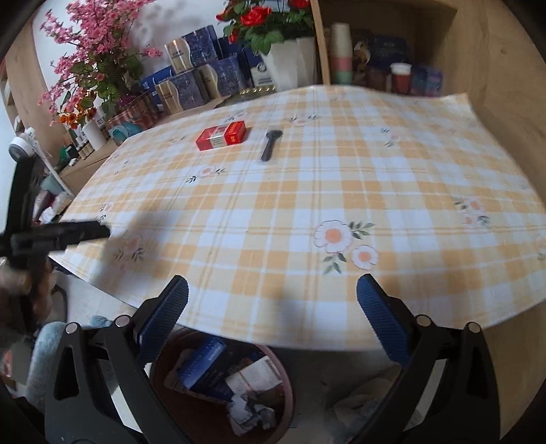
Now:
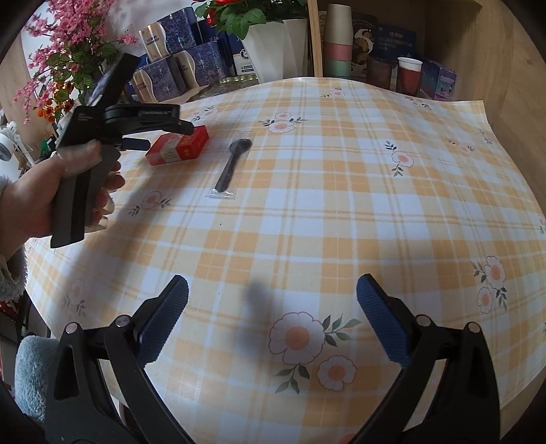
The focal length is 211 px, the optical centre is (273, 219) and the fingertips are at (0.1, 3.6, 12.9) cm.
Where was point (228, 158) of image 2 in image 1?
[267, 142]
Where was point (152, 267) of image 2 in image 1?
[216, 209]
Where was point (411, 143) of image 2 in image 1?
[401, 128]
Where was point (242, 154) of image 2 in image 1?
[277, 139]
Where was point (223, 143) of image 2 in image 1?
[259, 133]
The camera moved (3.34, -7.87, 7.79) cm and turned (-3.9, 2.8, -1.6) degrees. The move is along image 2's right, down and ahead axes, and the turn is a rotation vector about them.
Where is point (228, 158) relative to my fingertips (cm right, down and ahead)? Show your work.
Match in image 1: (267, 142)
Lens distortion: too large to triangulate
Depth by eye ≈ 25.8 cm
Right of the camera ≈ -5.7 cm
Down from the camera ≈ -7.8 cm
Offset = (right, down, depth) - fingertips = (-5.7, -7.8, 25.8) - (0.1, 3.6, 12.9) = (-5.8, -11.4, 12.9) cm
If I closed now, would that point be between the fingertips? no
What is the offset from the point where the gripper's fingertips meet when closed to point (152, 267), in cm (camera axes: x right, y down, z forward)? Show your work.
Match in image 1: (216, 209)
Lens distortion: too large to triangulate
Depth by eye ≈ 17.7 cm
Right of the camera ≈ -11.7 cm
Down from the camera ≈ 4.7 cm
Offset = (right, down, depth) - fingertips = (-11.7, 4.7, 17.7) - (0.1, 3.6, 12.9) = (-11.8, 1.1, 4.8) cm
If I closed now, would that point be between the fingertips? no
